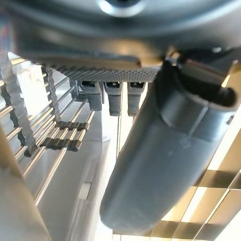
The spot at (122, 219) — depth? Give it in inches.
2.6 inches.

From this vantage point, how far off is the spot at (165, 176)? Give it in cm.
5.3 centimetres.

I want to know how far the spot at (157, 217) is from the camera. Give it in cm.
6.5 centimetres.

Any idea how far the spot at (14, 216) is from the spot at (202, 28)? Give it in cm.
13.7 centimetres.

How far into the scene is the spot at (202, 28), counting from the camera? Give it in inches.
1.6 inches.

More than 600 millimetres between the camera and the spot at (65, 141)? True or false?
False.

